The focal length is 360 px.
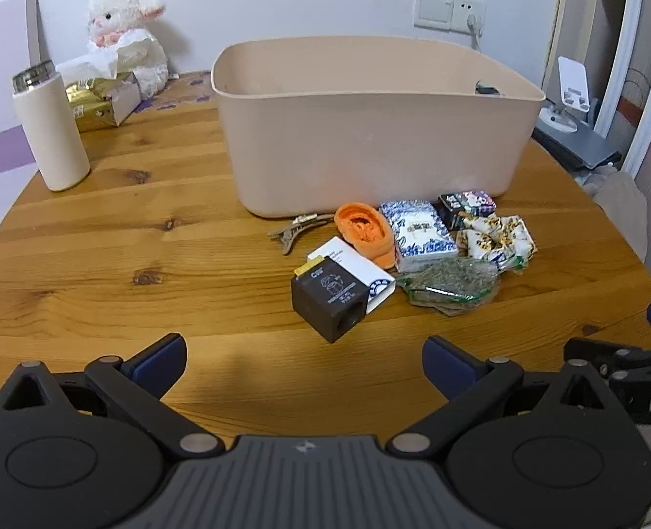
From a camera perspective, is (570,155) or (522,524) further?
(570,155)

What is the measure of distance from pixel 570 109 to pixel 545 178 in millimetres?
642

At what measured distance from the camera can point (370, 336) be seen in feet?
0.778

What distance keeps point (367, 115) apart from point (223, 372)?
19.6cm

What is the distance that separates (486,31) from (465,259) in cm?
71.4

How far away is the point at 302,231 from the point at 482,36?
2.350 feet

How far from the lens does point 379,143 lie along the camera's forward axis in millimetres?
255

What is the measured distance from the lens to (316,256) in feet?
0.870

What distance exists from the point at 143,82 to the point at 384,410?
610 mm

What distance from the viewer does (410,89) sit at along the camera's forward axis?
420 mm

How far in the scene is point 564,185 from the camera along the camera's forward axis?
376 millimetres

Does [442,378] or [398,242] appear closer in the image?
[442,378]

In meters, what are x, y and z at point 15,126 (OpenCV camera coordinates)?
(-0.644, -0.282, 0.503)

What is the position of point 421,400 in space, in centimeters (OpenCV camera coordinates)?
(5.9, 8.3, 20.5)

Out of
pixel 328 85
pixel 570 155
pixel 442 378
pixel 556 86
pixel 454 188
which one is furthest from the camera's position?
pixel 556 86

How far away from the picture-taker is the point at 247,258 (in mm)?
281

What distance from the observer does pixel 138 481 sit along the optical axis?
0.150ft

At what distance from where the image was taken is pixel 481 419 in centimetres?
7.3

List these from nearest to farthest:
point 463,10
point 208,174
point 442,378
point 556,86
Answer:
1. point 442,378
2. point 208,174
3. point 463,10
4. point 556,86

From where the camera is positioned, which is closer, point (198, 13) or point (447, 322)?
point (447, 322)

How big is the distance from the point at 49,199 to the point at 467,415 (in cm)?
46.3

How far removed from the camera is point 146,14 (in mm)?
455

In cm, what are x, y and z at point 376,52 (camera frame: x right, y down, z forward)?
(6.5, -25.5, 38.2)
